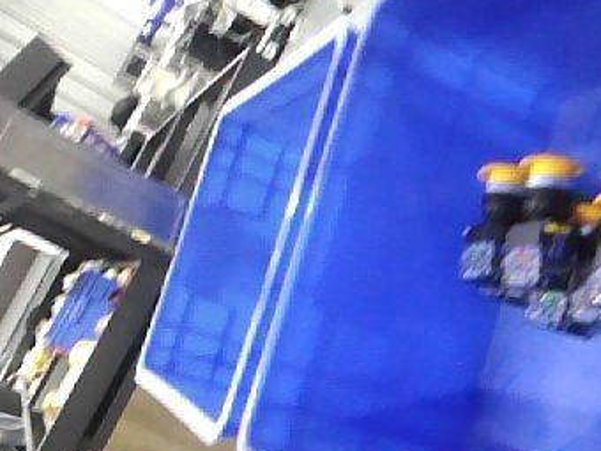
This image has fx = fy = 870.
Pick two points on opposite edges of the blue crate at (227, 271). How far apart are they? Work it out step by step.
True size ≈ 32.5 cm
Edge pixels: (182, 417), (290, 62)
Size in pixels = √((290 - 182)² + (417 - 62)²) = 371 px
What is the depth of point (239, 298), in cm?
102.8
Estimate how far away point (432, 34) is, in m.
0.59
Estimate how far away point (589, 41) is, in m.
0.54
